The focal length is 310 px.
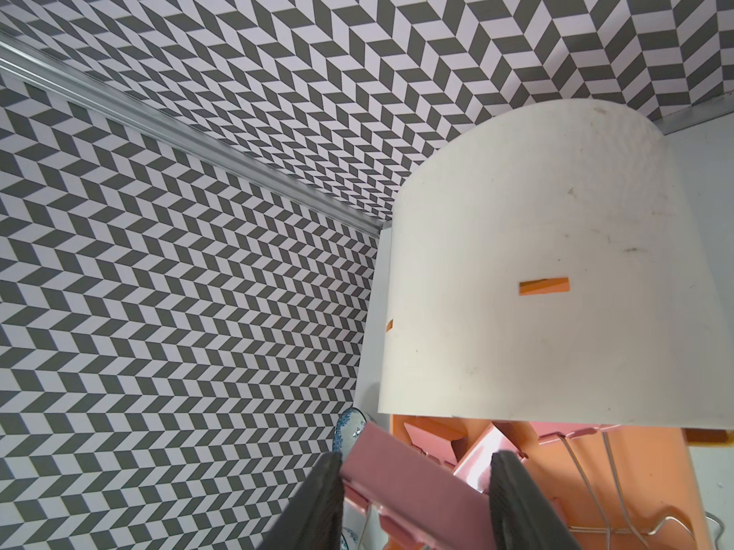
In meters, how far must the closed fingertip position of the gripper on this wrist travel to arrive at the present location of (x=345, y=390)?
0.64

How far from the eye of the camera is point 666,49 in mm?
260

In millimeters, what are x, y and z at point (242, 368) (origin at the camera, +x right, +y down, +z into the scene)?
(-225, 162, 581)

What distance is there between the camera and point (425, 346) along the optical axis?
165 mm

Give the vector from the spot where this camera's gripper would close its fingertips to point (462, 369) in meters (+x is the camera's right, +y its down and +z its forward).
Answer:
(0.034, -0.011, 0.052)

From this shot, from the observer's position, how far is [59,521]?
44.9cm

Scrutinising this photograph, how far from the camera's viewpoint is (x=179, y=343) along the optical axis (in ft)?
1.74

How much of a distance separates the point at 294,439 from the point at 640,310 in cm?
64.7

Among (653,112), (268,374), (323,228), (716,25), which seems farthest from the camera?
(323,228)

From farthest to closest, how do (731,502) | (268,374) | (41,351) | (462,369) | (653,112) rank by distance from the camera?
(268,374)
(41,351)
(653,112)
(731,502)
(462,369)

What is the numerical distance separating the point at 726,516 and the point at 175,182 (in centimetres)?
74.3

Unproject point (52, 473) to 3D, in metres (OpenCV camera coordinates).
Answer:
(-0.426, 0.252, 0.448)

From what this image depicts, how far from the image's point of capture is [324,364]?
0.68m

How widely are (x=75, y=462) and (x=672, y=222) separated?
698 mm

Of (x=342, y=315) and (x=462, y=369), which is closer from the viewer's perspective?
(x=462, y=369)

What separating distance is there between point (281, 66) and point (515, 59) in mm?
261

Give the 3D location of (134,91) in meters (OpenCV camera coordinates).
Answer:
(-0.334, -0.247, 0.482)

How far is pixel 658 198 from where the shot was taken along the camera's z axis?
5.77 inches

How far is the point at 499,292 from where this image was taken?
0.15 meters

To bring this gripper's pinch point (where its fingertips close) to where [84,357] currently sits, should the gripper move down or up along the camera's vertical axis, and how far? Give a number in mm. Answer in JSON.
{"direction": "down", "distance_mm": 56}

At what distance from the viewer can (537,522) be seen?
59 mm

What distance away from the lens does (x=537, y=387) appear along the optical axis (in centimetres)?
12.6

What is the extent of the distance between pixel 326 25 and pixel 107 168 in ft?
1.28

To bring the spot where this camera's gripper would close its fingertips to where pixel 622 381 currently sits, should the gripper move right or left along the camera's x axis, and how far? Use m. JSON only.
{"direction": "right", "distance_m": 0.091}

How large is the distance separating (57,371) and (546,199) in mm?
616

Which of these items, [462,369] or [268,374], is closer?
[462,369]

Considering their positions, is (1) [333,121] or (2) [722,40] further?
(1) [333,121]
